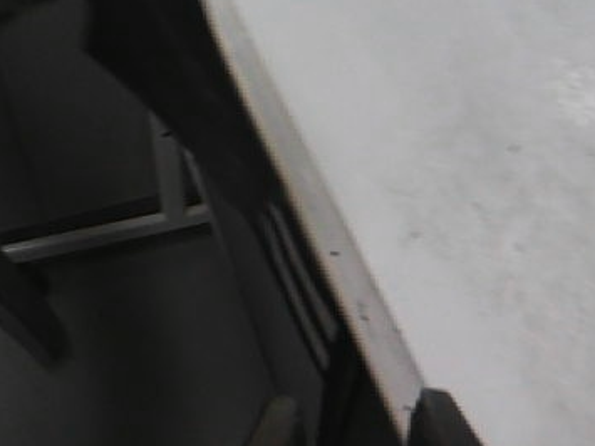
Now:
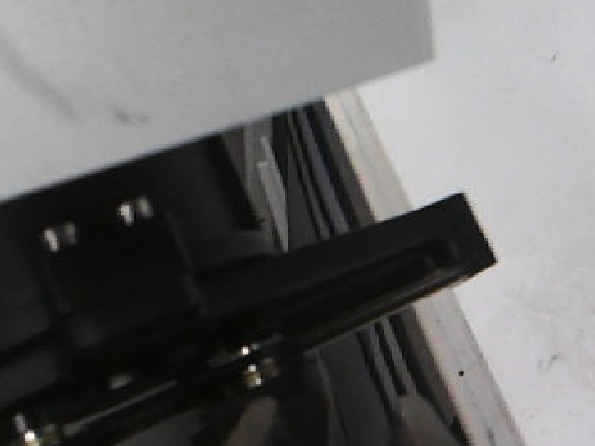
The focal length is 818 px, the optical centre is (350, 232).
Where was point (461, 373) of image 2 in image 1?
[335, 253]
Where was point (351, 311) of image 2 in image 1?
moved
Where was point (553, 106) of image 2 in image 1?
[406, 5]
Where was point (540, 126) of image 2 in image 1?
[395, 25]
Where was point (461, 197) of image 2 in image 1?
moved
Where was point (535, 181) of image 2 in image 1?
[392, 77]
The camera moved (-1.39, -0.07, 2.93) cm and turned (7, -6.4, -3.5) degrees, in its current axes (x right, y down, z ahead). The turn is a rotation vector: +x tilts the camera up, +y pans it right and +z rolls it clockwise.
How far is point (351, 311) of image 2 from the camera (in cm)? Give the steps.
Match in image 1: it moved, so can't triangulate
Depth by eye ≈ 17.3 cm
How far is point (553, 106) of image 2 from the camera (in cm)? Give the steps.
Match in image 1: (406, 5)
Lens distortion: small
With the camera's turn undone = (406, 5) rotated by (-7, 6.4, 3.5) degrees = (507, 114)
Parallax in x = 507 − 553 = -46 px
Pixels from centre = 507 − 350 = 157 px
Depth = (focal length × move right − pixels from centre × move ahead) / parallax = (818 × (-1.39) − 157 × 2.93) / (-46) = (-1137.02 − 460.01) / (-46) = -1597.03 / (-46) = 34.7 cm
